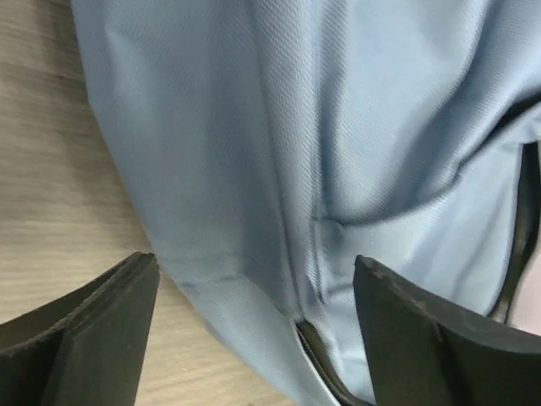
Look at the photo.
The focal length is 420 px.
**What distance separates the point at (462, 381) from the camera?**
It's 7cm away.

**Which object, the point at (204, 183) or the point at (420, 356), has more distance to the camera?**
The point at (204, 183) is farther.

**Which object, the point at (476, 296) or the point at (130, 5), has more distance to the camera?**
That's the point at (476, 296).

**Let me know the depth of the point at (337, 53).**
It's about 13cm away.

